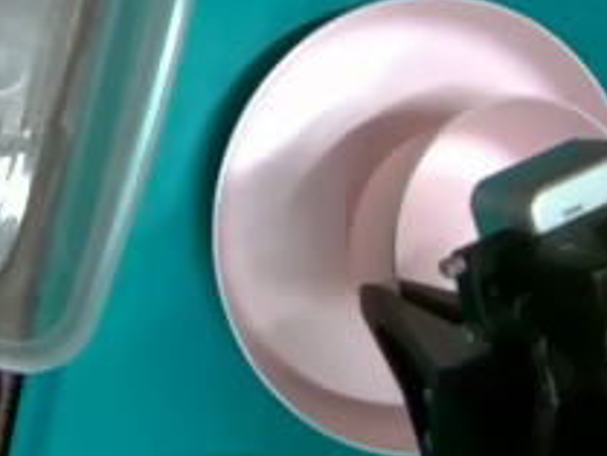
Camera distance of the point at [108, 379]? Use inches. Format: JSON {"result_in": 14.8}
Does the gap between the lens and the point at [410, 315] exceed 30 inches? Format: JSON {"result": false}
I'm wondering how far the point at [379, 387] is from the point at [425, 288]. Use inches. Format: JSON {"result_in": 3.1}
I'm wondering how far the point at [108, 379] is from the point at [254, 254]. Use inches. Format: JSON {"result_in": 3.0}
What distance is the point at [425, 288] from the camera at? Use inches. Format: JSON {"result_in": 14.0}
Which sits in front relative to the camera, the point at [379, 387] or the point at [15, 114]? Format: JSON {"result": "point at [15, 114]"}
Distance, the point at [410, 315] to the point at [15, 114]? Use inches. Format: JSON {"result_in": 6.4}
